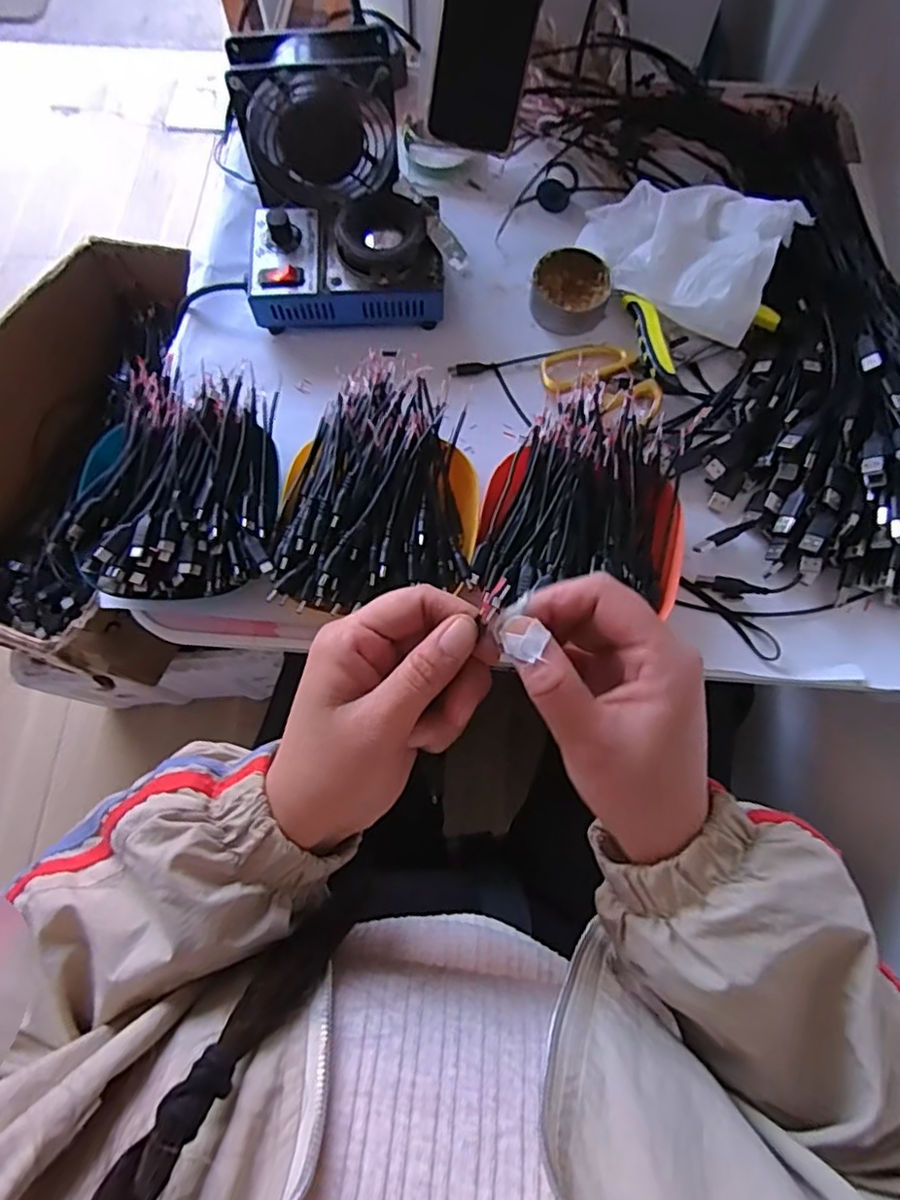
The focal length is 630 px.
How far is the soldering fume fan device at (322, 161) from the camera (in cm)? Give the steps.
Edge pixels: (318, 30), (349, 329)
Real span ≈ 23.1 cm
Apparent span = √((349 - 318)² + (329 - 30)²) = 301 px
Depth = focal length × real span / apparent span = 630 × 23.1 / 301 = 48.3 cm
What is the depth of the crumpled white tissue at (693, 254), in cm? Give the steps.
Edge pixels: (588, 213), (757, 311)
Real span ≈ 15.5 cm
Apparent span = √((757 - 588)² + (311 - 213)²) = 195 px
Depth = focal length × real span / apparent span = 630 × 15.5 / 195 = 50.1 cm
